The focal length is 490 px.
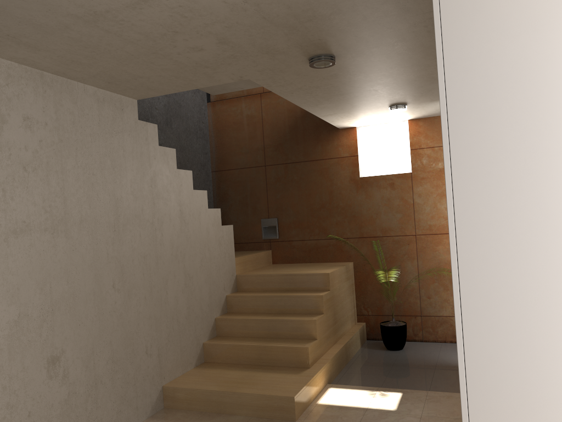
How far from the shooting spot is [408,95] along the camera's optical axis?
4376 mm

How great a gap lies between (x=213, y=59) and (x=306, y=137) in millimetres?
3040

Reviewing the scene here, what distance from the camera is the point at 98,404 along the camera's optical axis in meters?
3.31

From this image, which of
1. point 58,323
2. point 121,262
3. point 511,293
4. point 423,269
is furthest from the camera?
point 423,269

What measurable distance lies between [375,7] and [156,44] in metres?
1.22

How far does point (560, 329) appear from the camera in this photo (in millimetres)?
1488

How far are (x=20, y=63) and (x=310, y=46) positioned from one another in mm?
1736

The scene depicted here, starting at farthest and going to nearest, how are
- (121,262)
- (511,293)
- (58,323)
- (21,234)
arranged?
(121,262) → (58,323) → (21,234) → (511,293)

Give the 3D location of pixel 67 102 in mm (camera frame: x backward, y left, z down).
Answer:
(-3235, 1417, -720)

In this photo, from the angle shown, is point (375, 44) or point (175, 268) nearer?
point (375, 44)

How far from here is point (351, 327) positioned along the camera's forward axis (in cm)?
554

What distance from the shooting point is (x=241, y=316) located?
4.80 metres

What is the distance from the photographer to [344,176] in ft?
19.1

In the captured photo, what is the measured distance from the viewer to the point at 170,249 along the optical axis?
4.19 meters

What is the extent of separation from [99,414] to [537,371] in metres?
2.86

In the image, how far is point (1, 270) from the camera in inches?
107

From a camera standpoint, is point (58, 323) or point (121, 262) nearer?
point (58, 323)

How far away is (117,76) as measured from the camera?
3.27 m

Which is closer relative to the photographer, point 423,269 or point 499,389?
point 499,389

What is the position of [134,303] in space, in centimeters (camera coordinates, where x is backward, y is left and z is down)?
(-372, 112, 70)

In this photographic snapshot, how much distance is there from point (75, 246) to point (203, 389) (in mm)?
1515

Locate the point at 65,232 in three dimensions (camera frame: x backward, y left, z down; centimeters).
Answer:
(-314, 139, 14)

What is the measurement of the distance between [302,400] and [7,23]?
121 inches
